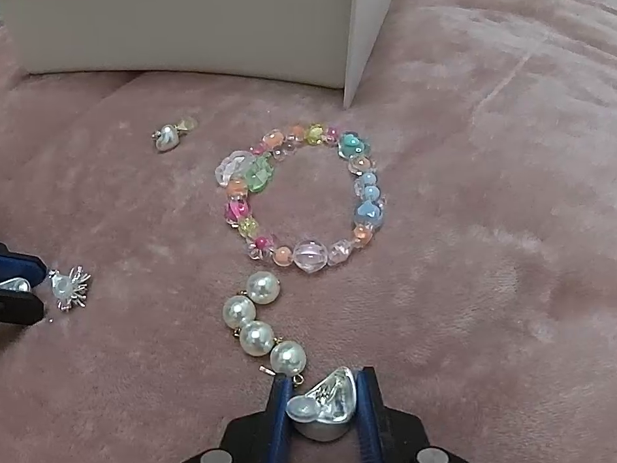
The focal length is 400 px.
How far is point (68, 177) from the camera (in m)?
0.178
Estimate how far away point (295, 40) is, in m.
0.188
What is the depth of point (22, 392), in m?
0.123
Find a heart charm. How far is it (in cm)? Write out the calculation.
Location: (324, 413)
Edge pixels: (297, 429), (356, 391)
Size in pixels = sqrt((356 - 297)**2 + (429 - 391)**2) = 70 px
Real size ~ 2.0 cm
Distance = focal length * real size / size in pixels = 400 * 2.0 / 70 = 11.4 cm
